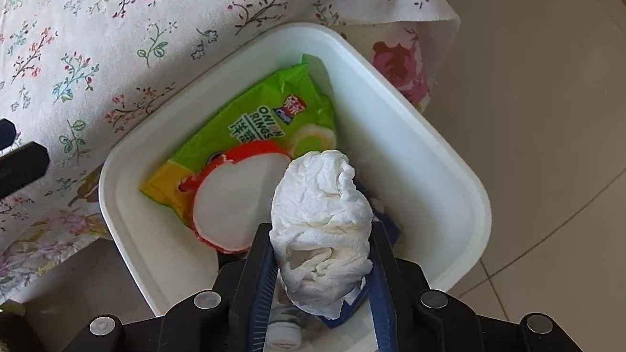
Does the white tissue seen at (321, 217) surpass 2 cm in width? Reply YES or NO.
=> YES
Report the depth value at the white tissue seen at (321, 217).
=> 10.9 cm
